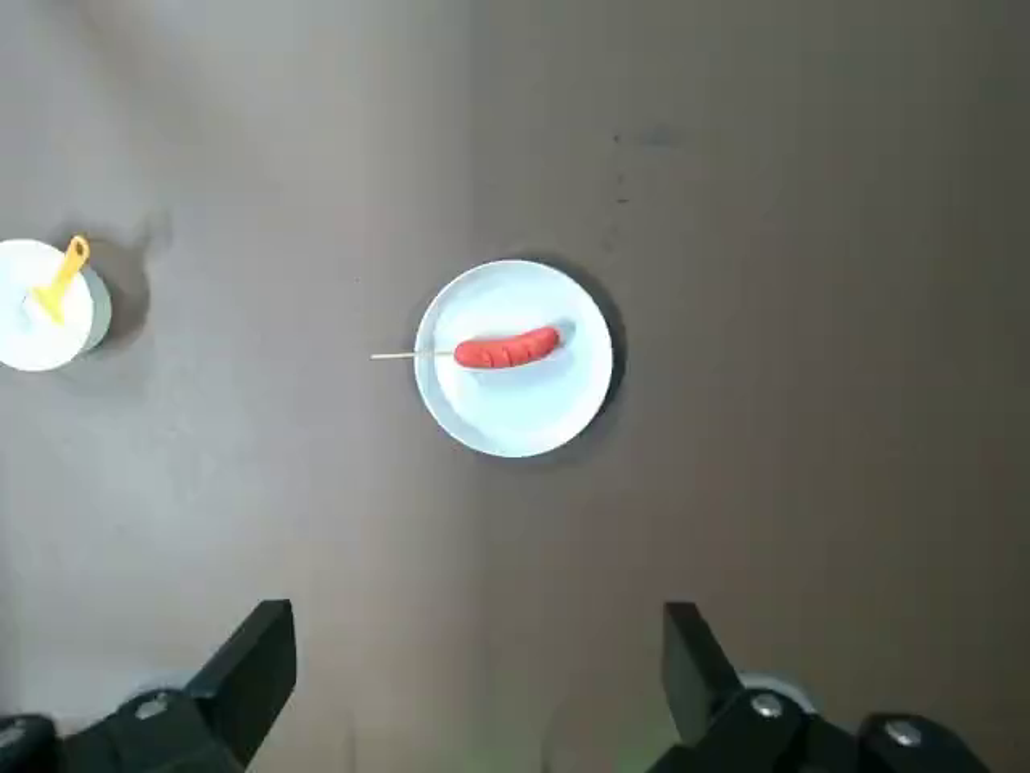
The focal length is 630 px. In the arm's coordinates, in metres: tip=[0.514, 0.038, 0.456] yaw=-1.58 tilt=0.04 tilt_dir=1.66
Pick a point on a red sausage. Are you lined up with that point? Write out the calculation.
Red sausage: pixel (488, 353)
Going straight down, the gripper lands at: (529, 390)
Error right in the picture ~ -0.035 m
Error up in the picture ~ 0.037 m
Picture right, in the arm's axes = (cos(yaw), sin(yaw)) = (cos(-1.58), sin(-1.58)) = (-0.009, -1.000)
Picture up, in the arm's axes = (-sin(yaw), cos(yaw)) = (1.000, -0.009)
Move = error right * picture right + error up * picture up = -0.035 * (-0.009, -1.000) + 0.037 * (1.000, -0.009) = (0.037, 0.035) m
New position = tip + move = (0.514, 0.038) + (0.037, 0.035) = (0.551, 0.073) m
Length of the move = sqrt(0.037**2 + 0.035**2) = 0.051 m
Lined up (within 0.02 m)? 0.051 >= 0.02, so no
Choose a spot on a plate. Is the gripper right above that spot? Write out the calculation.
Plate: pixel (527, 409)
Going straight down, the gripper lands at: (529, 390)
Error right in the picture ~ -0.002 m
Error up in the picture ~ -0.019 m
Picture right, in the arm's axes = (cos(yaw), sin(yaw)) = (cos(-1.58), sin(-1.58)) = (-0.009, -1.000)
Picture up, in the arm's axes = (-sin(yaw), cos(yaw)) = (1.000, -0.009)
Move = error right * picture right + error up * picture up = -0.002 * (-0.009, -1.000) + (-0.019) * (1.000, -0.009) = (-0.019, 0.002) m
New position = tip + move = (0.514, 0.038) + (-0.019, 0.002) = (0.495, 0.040) m
Length of the move = sqrt((-0.019)**2 + 0.002**2) = 0.019 m
Lined up (within 0.02 m)? 0.019 < 0.02, so yes
